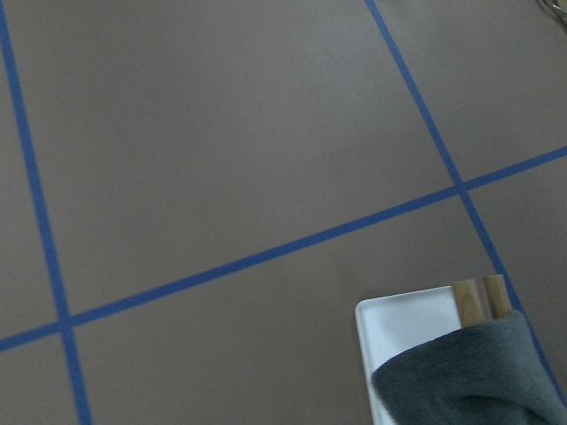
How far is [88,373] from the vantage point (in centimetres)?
34.5

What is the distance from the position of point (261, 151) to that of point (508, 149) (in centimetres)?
27.3

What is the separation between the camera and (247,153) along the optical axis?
417 millimetres

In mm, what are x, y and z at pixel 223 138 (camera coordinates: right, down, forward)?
(-61, -77, 418)

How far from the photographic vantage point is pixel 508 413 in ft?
0.806

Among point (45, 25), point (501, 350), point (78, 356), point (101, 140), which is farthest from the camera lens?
point (45, 25)

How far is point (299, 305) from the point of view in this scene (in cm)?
38.2

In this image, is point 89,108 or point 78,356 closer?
point 78,356

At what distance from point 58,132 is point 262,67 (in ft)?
0.707

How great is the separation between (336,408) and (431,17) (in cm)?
44.8

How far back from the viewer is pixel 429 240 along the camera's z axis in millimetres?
415

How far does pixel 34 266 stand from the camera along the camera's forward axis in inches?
14.27

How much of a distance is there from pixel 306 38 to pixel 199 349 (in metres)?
0.347

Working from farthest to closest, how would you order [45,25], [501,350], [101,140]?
[45,25] → [101,140] → [501,350]

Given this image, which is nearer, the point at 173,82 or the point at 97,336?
the point at 97,336

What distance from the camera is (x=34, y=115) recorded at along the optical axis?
1.311ft

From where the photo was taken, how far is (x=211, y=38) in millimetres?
447

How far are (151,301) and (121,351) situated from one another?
1.87 inches

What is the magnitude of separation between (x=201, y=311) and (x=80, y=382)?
0.113 m

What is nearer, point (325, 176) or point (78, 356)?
point (78, 356)

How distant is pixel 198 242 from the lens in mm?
386

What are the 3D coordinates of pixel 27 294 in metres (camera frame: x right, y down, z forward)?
(-0.222, 0.069, 0.356)

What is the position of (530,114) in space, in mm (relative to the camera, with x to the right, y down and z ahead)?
(283, -115, 472)
